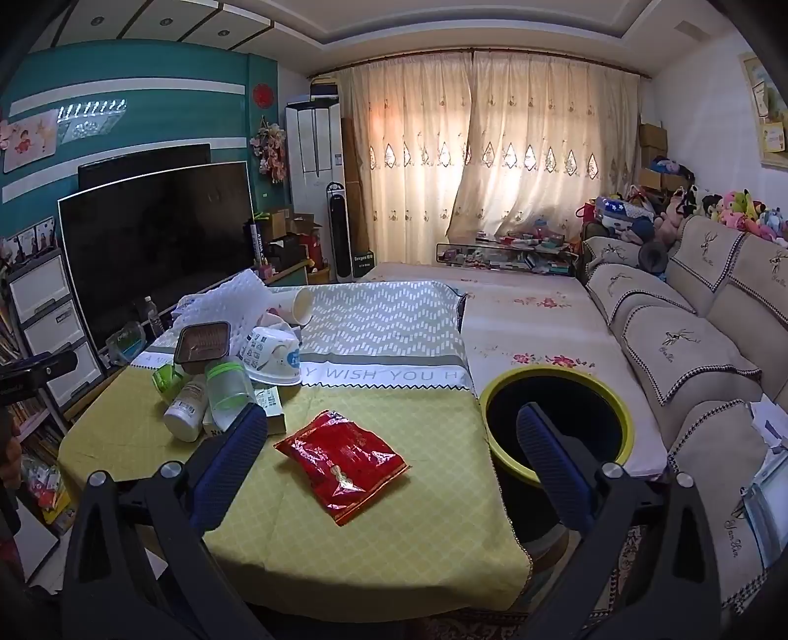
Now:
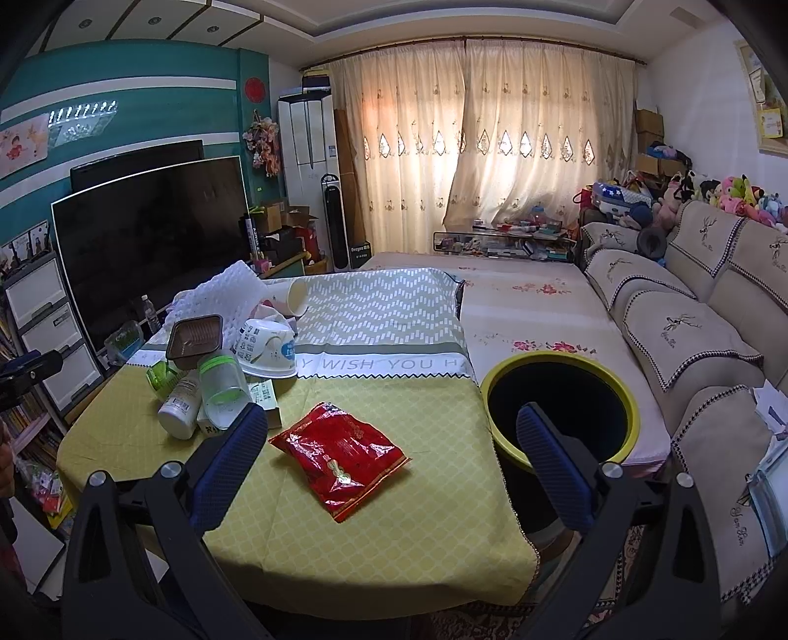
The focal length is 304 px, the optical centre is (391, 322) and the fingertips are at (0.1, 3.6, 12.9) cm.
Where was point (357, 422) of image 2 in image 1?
[360, 430]
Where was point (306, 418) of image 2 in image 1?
[310, 425]
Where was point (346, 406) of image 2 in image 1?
[349, 415]
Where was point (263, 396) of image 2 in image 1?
[268, 402]
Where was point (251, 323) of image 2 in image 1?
[258, 331]
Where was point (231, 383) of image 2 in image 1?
[238, 389]
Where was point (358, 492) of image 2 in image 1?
[359, 496]
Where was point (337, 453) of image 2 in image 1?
[340, 459]
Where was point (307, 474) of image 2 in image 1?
[310, 479]
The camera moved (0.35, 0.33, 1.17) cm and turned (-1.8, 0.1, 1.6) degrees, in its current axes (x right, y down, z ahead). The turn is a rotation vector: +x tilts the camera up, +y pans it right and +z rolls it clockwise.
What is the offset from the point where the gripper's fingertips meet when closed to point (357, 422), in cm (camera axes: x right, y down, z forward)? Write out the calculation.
In image 1: (360, 430)
Lens distortion: small
With the camera's turn undone = (360, 430) rotated by (1.8, -0.1, -1.6) degrees = (363, 420)
Parallax in x = 363 - 357 = 6 px, too small to triangulate
Depth by eye ≈ 25.7 cm
Right of the camera ≈ -3.0 cm
Down from the camera ≈ 8.9 cm
From the fingertips = (right, down, depth) - fingertips = (-3.0, 8.9, 25.7) - (0.1, 3.6, 12.9) = (-3.1, 5.3, 12.8) cm
Is that point where the fingertips would close? no
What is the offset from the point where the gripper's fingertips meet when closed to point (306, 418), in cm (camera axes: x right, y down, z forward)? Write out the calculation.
In image 1: (310, 425)
Lens distortion: small
With the camera's turn undone = (310, 425) rotated by (1.8, -0.1, -1.6) degrees = (313, 417)
Parallax in x = 313 - 306 = 7 px, too small to triangulate
Depth by eye ≈ 25.9 cm
Right of the camera ≈ -7.8 cm
Down from the camera ≈ 8.8 cm
From the fingertips = (right, down, depth) - fingertips = (-7.8, 8.8, 25.9) - (0.1, 3.6, 12.9) = (-7.9, 5.2, 13.0) cm
Is that point where the fingertips would close? no
